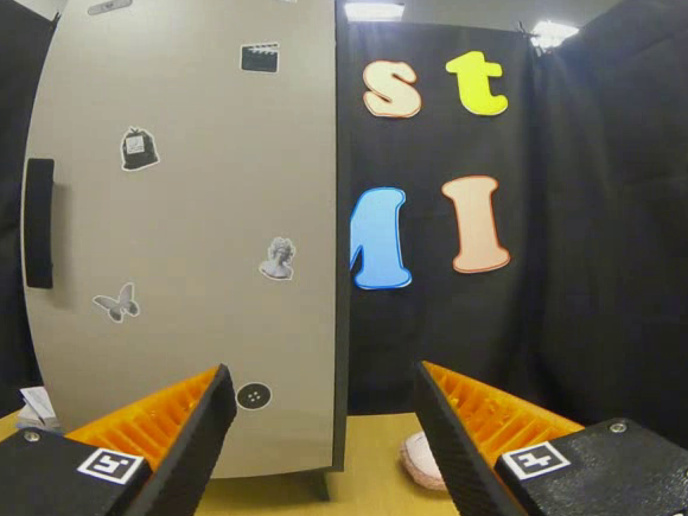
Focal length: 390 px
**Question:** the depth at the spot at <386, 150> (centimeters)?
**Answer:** 97.8 cm

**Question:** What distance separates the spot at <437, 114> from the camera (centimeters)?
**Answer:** 99.1 cm

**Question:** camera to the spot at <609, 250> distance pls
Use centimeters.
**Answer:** 76.2 cm

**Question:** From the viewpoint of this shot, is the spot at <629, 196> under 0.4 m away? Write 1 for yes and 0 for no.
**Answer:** 0

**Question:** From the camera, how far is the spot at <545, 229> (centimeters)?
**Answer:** 95.0 cm

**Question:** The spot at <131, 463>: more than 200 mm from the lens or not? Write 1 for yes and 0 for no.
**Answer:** 0

